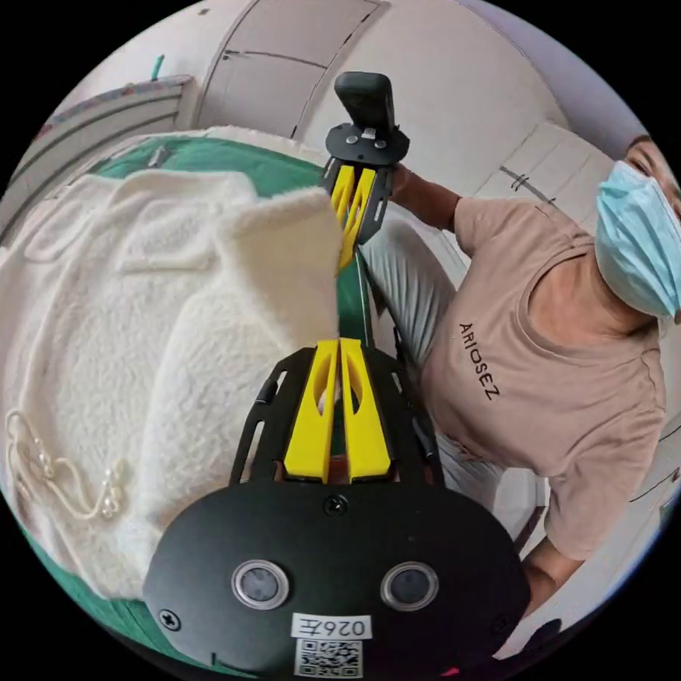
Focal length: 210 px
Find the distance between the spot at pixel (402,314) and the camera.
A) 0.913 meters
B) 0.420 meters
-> B)
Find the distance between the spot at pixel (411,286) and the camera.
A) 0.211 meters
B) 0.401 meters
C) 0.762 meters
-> B)
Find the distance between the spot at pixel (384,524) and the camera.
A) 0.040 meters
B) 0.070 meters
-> A)
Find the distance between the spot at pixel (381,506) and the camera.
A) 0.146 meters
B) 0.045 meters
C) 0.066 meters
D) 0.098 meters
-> B)
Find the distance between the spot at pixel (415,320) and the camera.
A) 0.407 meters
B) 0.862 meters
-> A)
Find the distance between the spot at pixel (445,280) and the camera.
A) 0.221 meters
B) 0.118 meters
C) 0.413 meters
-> C)
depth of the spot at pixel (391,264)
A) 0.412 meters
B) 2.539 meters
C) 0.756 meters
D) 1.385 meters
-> A)
